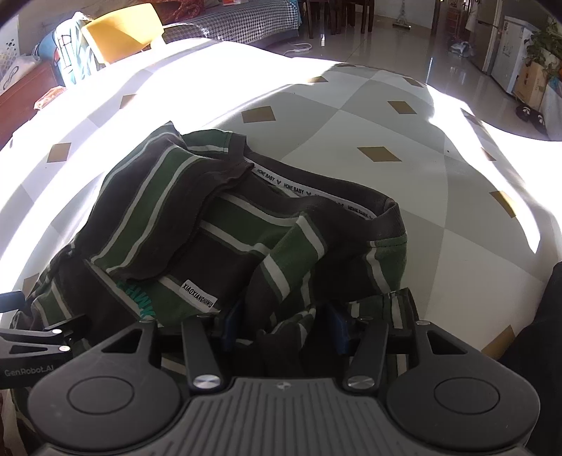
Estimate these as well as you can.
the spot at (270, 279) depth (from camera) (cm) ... 13.5
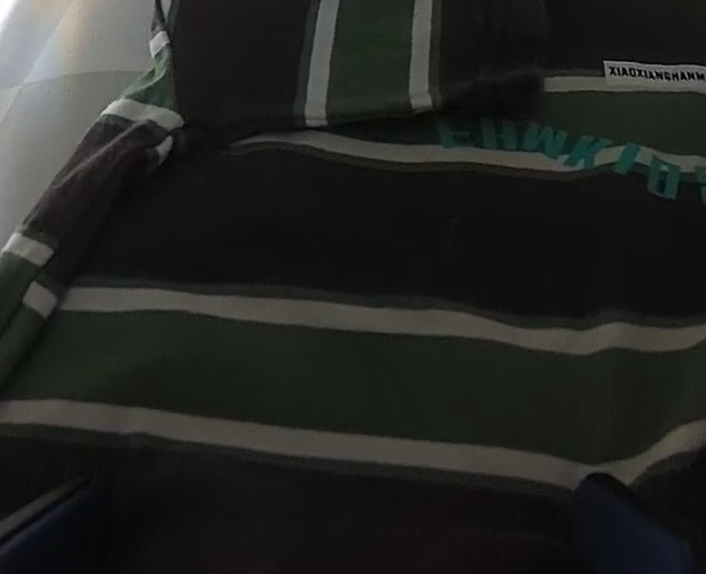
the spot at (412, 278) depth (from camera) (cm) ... 17.1
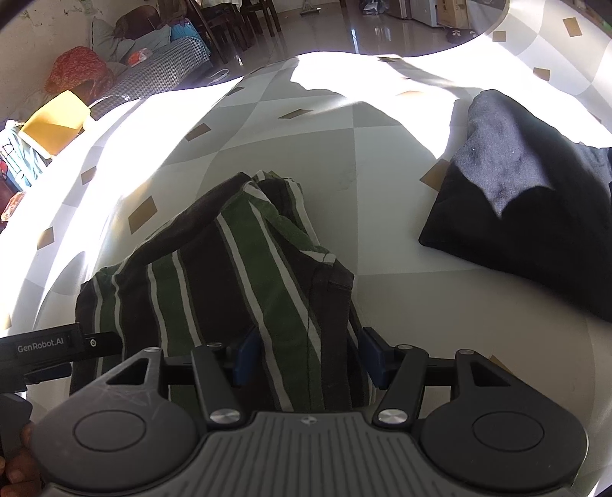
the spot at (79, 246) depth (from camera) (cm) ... 38.7
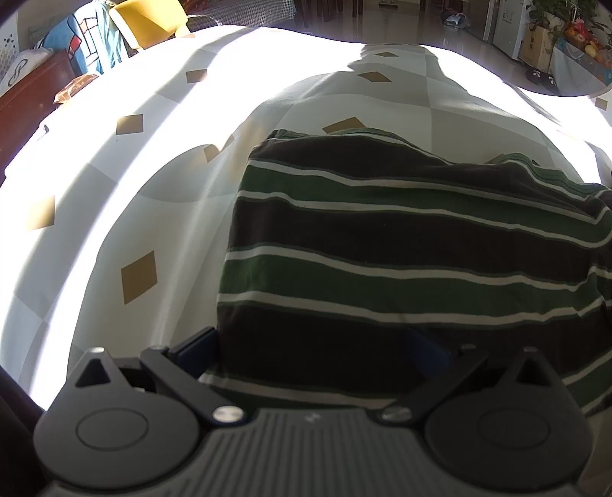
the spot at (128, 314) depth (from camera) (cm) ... 21.9
